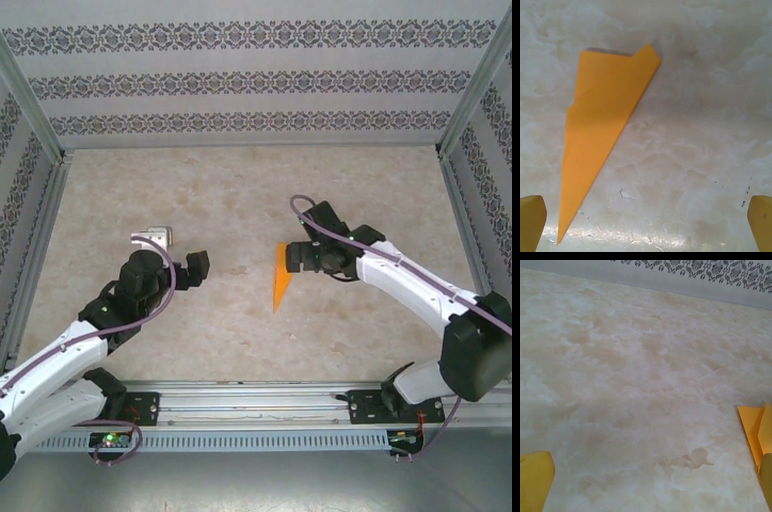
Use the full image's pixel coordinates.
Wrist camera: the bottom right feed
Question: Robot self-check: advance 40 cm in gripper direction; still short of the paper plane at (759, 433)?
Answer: nope

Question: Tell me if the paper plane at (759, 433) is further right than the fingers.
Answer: yep

